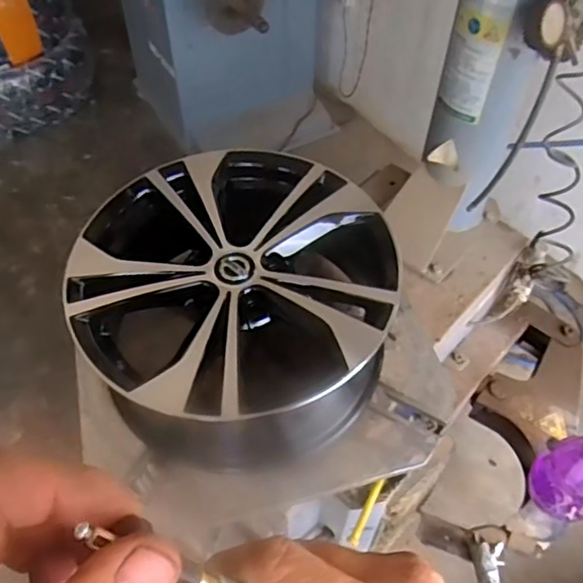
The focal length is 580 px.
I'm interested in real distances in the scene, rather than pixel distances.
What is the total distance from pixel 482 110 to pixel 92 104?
1.814 m

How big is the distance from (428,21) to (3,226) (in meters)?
1.523

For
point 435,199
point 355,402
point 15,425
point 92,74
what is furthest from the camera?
point 92,74

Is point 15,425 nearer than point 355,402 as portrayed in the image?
No

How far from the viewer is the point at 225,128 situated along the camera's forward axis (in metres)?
2.038

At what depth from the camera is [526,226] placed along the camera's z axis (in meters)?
1.834

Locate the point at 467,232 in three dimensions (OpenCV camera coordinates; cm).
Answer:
(37.1, -12.4, 123.1)

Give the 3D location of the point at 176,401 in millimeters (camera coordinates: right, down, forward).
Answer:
(-127, 121, 641)

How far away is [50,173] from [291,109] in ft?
2.892

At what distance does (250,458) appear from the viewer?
847 mm

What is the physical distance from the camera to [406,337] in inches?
36.52

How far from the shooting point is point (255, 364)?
918mm

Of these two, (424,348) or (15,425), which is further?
(15,425)

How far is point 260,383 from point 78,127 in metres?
1.793

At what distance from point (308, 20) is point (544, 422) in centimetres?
151.7

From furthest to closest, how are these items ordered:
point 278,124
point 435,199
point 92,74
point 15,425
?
1. point 92,74
2. point 278,124
3. point 15,425
4. point 435,199

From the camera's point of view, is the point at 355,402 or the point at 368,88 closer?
the point at 355,402

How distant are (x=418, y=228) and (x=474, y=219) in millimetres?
174

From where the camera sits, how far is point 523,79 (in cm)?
103.4

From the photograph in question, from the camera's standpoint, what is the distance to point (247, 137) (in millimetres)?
2067

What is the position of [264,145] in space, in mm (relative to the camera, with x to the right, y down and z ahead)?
(-96, -525, 2092)

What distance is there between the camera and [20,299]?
5.729 feet

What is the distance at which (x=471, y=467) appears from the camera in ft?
4.980
